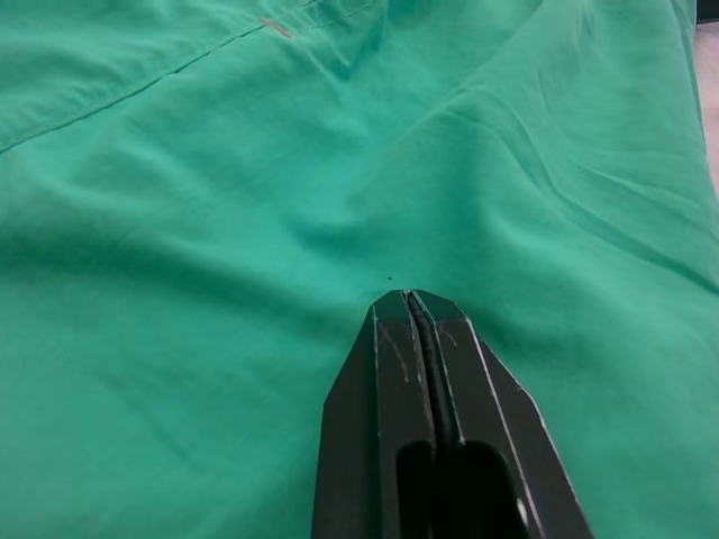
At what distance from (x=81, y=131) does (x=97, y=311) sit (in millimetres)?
43

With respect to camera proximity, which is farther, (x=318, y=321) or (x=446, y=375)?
(x=318, y=321)

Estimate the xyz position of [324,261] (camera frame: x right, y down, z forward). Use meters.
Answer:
(-0.008, -0.002, 0.101)

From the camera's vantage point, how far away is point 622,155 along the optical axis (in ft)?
0.41

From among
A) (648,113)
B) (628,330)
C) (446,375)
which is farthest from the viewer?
(648,113)

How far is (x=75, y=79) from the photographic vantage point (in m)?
0.11

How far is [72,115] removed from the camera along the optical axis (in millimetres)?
102

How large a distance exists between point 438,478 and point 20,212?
88mm

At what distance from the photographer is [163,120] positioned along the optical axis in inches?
4.08

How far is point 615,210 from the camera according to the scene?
4.53 inches

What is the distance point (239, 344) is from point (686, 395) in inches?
3.47

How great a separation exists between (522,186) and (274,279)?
65 mm

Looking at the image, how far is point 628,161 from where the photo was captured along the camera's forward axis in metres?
0.12

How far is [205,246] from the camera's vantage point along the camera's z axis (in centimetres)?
9.4

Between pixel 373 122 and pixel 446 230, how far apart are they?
3.9cm

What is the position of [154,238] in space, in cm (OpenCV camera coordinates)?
(-4.2, -0.6, 9.0)

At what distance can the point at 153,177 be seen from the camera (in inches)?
3.81

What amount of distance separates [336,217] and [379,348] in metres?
0.04

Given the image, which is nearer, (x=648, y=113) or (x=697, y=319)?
(x=697, y=319)

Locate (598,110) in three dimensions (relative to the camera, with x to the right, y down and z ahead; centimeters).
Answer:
(7.4, -4.9, 13.6)

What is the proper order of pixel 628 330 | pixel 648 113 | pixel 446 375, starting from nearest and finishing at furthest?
1. pixel 446 375
2. pixel 628 330
3. pixel 648 113

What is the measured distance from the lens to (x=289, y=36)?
126 mm
